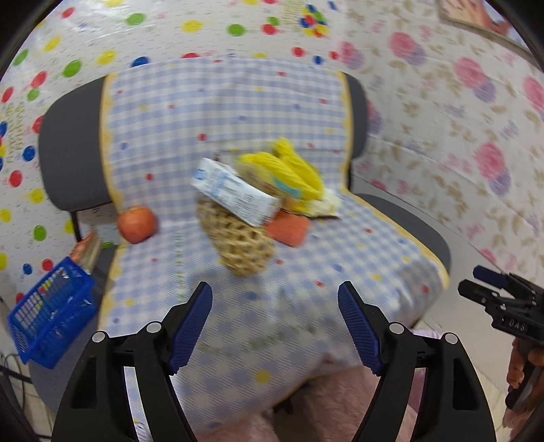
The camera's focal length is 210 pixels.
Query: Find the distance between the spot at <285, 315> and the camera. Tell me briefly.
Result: The spot at <285, 315> lies at roughly 22.5 cm from the camera.
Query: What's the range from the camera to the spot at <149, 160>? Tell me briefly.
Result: The spot at <149, 160> appears at a camera distance of 32.8 cm.
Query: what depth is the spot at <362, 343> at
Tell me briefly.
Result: In camera coordinates, the spot at <362, 343> has a depth of 7.4 cm.
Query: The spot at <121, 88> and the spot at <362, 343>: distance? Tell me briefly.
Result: The 3D distance between the spot at <121, 88> and the spot at <362, 343> comes to 49.8 cm.
